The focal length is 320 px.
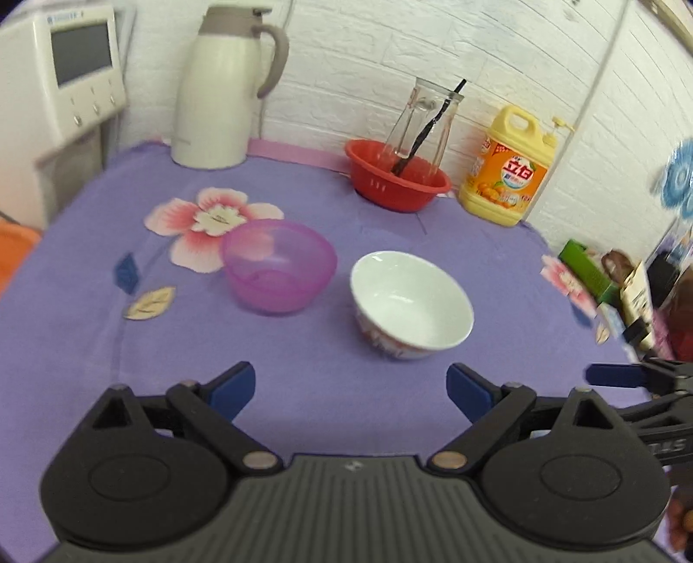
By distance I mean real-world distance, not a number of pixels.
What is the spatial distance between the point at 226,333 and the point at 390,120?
1.652 feet

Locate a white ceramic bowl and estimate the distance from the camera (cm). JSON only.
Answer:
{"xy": [412, 300], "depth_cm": 31.6}

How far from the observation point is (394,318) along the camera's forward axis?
0.992 feet

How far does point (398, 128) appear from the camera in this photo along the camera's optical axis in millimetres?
434

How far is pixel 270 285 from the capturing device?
0.970 feet

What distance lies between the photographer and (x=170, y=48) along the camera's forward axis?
37.7cm

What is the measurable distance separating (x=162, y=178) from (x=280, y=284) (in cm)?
26.2

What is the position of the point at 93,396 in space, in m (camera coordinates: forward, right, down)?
(0.160, -0.186, 0.077)

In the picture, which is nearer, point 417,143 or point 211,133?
point 211,133

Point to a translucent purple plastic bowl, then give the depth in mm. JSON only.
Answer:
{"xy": [279, 264], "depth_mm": 318}

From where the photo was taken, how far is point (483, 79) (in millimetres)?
505

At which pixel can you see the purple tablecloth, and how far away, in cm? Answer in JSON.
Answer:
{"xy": [329, 389], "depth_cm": 23.8}

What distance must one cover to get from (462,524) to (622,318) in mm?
980

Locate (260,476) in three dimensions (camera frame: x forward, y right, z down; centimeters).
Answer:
(5.5, -2.0, 3.8)

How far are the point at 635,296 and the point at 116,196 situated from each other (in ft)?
4.024

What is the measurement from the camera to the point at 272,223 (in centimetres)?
29.8

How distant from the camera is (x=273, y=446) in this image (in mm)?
191

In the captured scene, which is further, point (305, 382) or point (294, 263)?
point (294, 263)

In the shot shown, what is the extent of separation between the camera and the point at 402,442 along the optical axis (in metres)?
0.221

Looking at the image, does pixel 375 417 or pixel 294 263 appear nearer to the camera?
pixel 375 417
